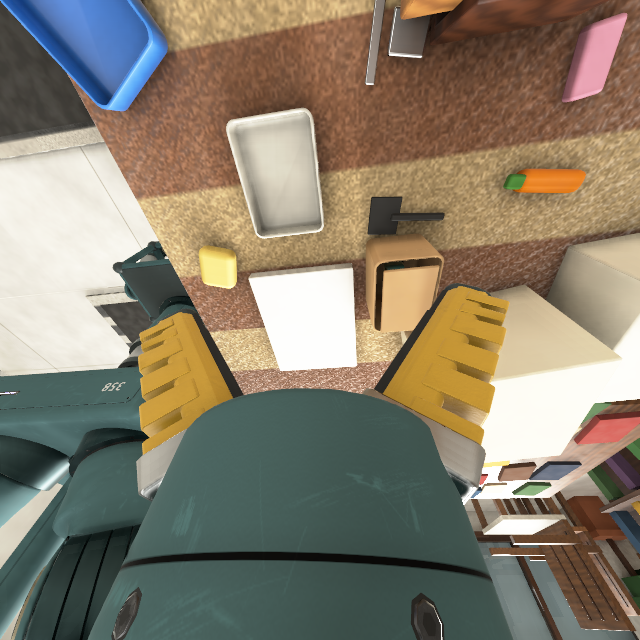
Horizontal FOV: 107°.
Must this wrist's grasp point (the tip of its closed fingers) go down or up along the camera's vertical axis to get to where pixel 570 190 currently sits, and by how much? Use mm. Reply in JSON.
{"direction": "up", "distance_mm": 153}

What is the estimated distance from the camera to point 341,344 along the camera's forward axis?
1.445 ft

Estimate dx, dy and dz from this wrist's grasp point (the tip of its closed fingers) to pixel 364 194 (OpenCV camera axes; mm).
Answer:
(58, -162, 182)

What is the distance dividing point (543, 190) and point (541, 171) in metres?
0.022

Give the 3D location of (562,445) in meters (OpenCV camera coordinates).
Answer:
(0.384, 0.198, 0.371)

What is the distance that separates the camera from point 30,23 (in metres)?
0.204

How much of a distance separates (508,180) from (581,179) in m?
0.081

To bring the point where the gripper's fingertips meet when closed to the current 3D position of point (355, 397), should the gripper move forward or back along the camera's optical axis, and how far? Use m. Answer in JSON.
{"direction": "back", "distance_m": 0.073}

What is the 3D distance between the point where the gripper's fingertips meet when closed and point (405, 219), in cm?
26.1

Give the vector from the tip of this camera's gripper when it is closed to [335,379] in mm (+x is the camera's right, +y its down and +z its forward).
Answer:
(36, 135, 416)

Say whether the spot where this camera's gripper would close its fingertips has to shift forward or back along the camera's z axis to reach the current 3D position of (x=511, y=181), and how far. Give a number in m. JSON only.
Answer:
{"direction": "forward", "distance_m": 0.150}

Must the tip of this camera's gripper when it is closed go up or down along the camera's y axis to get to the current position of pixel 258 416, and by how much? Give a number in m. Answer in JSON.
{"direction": "down", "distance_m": 0.017}

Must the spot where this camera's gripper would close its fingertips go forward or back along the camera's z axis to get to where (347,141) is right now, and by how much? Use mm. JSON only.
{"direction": "forward", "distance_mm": 149}

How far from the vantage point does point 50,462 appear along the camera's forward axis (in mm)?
425

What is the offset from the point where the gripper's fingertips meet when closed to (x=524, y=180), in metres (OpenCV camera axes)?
(0.234, -0.160, 0.149)

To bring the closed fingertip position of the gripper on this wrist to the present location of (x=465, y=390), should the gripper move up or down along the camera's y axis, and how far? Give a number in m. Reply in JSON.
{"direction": "down", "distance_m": 0.017}

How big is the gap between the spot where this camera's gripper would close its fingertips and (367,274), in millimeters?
245

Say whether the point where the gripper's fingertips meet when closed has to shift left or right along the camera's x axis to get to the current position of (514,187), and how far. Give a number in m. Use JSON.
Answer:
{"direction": "right", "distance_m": 0.226}

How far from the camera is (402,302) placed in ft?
0.958

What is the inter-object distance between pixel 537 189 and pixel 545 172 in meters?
0.017
